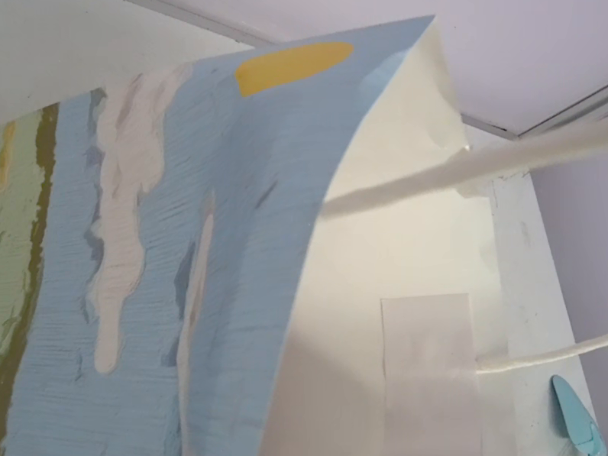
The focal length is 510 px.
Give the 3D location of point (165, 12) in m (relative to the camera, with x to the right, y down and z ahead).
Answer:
(-0.132, -0.187, 0.479)

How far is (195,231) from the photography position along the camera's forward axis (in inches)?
4.63

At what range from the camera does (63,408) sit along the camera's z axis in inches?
4.40

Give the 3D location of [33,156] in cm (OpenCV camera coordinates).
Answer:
(-9.6, -2.4, 17.1)

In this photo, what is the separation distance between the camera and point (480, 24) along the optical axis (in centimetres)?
62.1

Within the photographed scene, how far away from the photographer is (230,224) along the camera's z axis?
10.4 centimetres

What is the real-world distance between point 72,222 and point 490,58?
0.636 meters

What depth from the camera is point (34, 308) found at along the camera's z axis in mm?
134

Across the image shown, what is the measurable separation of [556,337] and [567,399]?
8.0 centimetres

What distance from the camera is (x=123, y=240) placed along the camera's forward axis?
13.1 centimetres

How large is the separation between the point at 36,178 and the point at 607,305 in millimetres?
802

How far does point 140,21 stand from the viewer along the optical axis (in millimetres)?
446

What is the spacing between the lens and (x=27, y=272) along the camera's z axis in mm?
144

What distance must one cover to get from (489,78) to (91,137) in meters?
0.648

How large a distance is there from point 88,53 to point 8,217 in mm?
281

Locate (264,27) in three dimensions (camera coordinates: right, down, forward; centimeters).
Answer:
(-4.6, -19.3, 55.2)

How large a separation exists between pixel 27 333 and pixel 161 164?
58 mm

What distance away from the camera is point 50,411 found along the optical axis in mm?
113
